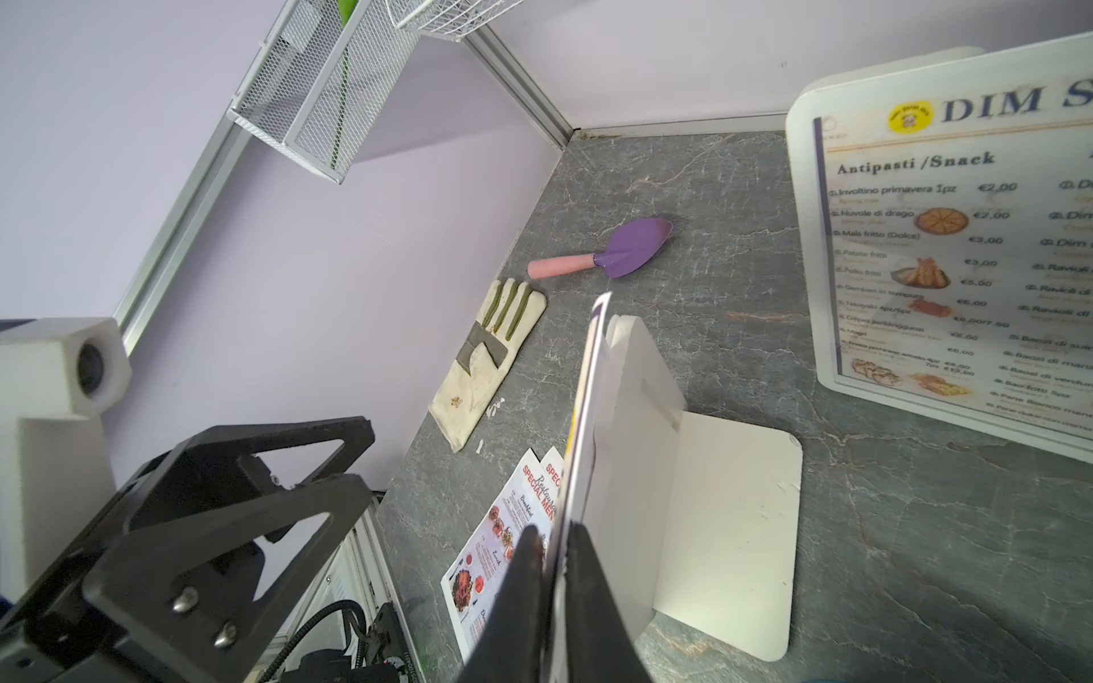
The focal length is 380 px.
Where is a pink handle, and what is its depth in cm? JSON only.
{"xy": [555, 266], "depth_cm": 53.0}
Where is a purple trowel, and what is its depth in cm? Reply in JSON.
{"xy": [639, 238], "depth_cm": 47.1}
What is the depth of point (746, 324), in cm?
35.7
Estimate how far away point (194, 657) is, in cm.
12.6
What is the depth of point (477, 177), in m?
0.652
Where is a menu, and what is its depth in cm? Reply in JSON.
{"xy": [958, 176], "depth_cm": 15.0}
